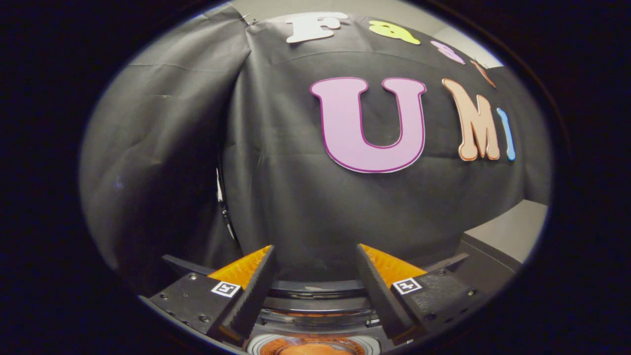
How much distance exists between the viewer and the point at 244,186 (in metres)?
0.310

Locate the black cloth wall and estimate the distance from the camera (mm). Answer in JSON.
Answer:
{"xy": [296, 197], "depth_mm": 412}

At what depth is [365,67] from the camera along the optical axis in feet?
1.050

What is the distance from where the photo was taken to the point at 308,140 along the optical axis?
39.9cm

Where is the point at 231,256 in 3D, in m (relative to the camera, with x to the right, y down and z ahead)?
(-0.216, 0.204, 0.317)

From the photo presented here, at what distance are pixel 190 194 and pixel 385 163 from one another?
1.441 ft

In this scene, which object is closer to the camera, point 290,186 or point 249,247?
point 249,247

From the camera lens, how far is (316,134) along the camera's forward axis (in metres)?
0.395

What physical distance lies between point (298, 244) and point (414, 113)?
514mm

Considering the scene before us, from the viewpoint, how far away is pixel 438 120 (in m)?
0.314

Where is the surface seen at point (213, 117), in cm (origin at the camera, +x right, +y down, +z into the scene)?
(-22.0, -15.9, 25.4)

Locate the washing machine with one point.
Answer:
(315, 315)

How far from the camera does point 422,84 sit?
29.0cm

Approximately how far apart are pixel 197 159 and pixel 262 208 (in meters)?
0.196

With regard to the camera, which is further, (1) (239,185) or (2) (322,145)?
(2) (322,145)

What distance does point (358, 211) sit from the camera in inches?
16.06

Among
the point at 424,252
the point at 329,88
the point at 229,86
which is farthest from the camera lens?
the point at 424,252

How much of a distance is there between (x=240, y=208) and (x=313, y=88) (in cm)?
38.6

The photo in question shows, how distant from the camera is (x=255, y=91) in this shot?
0.346m
